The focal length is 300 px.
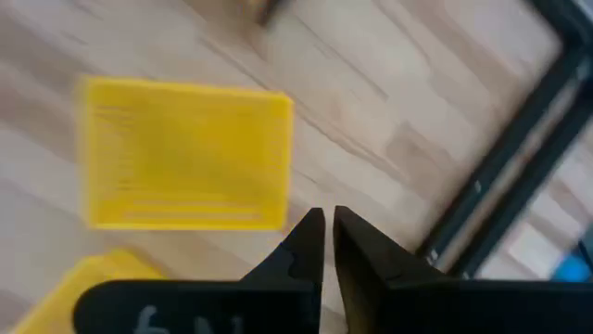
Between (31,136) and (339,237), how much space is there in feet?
1.012

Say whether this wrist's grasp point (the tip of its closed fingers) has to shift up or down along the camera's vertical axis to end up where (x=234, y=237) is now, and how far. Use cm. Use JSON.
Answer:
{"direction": "down", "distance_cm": 5.5}

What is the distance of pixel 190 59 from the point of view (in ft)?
0.901

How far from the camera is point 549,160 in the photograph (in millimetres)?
359

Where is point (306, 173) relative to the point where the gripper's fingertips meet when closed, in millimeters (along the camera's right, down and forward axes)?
(-5, -13, 210)

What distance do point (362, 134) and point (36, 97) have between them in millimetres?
306

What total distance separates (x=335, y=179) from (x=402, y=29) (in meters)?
0.171

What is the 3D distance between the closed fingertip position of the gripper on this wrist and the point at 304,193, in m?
0.215

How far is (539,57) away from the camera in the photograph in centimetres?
34.2

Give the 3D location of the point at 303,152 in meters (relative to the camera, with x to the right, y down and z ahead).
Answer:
(0.003, -0.017, 0.314)

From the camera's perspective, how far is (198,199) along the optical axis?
29.2 centimetres

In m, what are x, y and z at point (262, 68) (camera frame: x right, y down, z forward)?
(-0.037, -0.097, 0.288)

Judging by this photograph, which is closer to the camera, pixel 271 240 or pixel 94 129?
pixel 94 129

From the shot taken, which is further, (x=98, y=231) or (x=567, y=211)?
(x=567, y=211)

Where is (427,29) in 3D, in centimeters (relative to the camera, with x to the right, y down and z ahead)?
(13.3, -14.6, 31.0)

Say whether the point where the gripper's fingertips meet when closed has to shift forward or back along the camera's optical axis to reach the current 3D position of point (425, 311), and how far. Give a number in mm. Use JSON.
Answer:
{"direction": "back", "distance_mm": 66}

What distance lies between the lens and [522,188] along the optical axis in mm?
361

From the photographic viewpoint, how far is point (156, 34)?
0.265 meters

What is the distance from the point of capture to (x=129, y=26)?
259 mm

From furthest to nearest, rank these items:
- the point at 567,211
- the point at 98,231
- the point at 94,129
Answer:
the point at 567,211
the point at 98,231
the point at 94,129

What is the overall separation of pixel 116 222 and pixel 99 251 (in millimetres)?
89

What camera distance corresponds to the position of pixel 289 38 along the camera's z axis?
28.8 centimetres

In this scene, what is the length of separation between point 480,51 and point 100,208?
0.408m

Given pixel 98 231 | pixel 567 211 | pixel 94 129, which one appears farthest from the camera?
pixel 567 211

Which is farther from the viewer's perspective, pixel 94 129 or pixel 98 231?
pixel 98 231

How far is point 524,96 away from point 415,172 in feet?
0.528

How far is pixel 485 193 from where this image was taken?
0.355 meters
